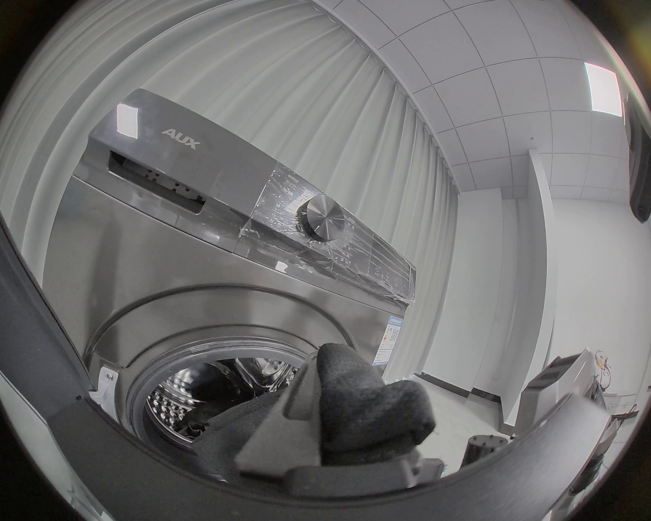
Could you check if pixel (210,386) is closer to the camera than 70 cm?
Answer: Yes.
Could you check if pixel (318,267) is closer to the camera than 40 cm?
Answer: Yes.
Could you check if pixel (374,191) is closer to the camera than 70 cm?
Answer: No.
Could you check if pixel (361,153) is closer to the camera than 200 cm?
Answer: Yes.
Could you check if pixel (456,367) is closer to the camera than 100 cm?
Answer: No.
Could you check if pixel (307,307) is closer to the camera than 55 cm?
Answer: Yes.
